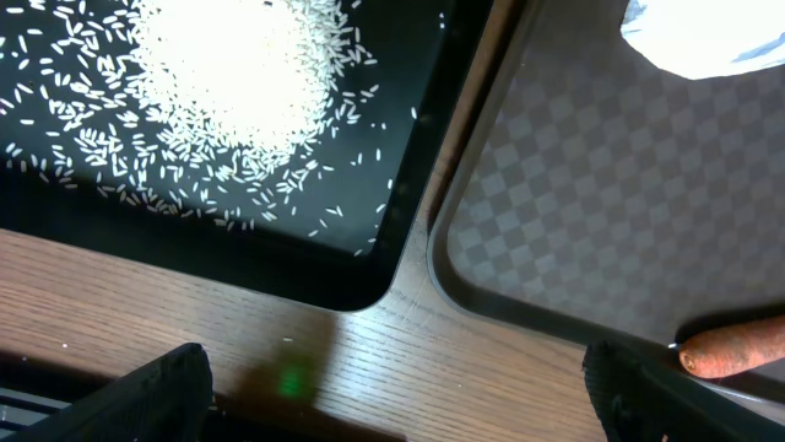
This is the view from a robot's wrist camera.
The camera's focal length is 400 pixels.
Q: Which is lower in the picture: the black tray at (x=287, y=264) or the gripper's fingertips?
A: The gripper's fingertips.
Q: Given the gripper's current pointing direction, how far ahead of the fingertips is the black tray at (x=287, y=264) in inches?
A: Around 5.0 inches.
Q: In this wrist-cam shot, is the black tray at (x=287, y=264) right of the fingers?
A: Nope.
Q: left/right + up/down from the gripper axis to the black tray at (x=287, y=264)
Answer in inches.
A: 2.5 inches left / 2.1 inches down.
